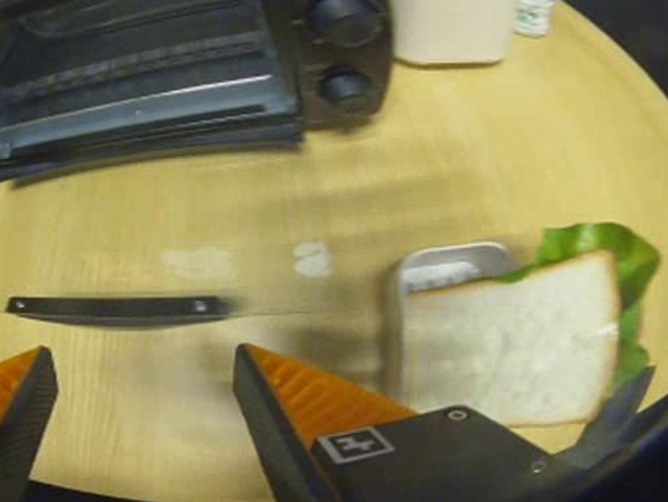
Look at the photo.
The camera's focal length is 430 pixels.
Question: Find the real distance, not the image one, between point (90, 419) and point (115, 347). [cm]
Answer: Straight line: 7.1 cm.

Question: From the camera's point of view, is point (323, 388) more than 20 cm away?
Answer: no

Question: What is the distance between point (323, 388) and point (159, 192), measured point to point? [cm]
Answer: It's about 25.7 cm.

